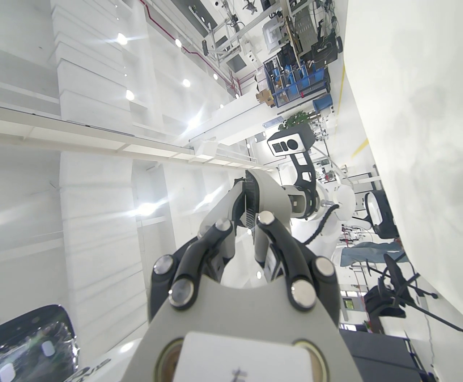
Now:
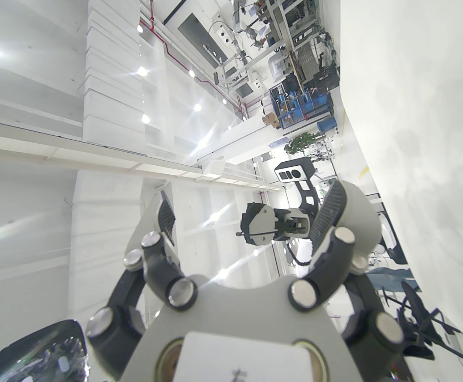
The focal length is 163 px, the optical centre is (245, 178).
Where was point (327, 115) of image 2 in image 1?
[324, 93]
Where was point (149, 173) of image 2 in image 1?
[138, 155]
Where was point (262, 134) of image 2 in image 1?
[255, 113]
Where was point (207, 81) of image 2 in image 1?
[196, 52]
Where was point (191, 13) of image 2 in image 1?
out of view
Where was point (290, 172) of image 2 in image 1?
[285, 143]
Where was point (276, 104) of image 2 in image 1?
[271, 80]
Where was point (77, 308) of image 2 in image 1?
[77, 286]
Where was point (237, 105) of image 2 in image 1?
[230, 81]
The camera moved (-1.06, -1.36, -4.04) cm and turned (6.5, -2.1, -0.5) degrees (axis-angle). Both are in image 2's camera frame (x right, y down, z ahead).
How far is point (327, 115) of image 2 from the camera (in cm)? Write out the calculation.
Match in image 1: (324, 93)
Lens distortion: small
Corrected for the turn = (324, 93) rotated by (-6.5, 2.1, 0.5) degrees = (328, 115)
Disparity in x = 328 - 327 = 1 px, too small to triangulate
Depth by eye ≈ 453.4 cm
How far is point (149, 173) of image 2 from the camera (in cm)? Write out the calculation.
Match in image 1: (138, 155)
Lens distortion: small
Corrected for the turn = (138, 155) rotated by (-6.5, 2.1, 0.5) degrees = (147, 173)
Disparity in x = 147 - 149 = -2 px, too small to triangulate
Depth by eye ≈ 440.7 cm
